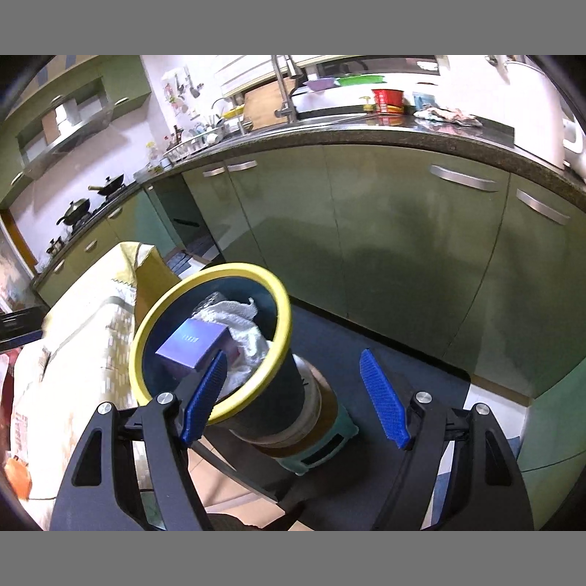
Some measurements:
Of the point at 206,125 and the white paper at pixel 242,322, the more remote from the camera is the point at 206,125.
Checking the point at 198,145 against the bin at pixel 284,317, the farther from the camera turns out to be the point at 198,145.
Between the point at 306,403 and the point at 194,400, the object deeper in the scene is the point at 306,403.
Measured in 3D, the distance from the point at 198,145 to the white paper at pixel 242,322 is 1.418 meters.
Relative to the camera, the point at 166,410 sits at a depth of 0.066 meters.
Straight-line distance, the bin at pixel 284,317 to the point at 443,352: 0.688 meters.
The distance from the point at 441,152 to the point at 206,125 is 1.626 meters.
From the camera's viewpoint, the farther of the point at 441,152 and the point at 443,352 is the point at 443,352.
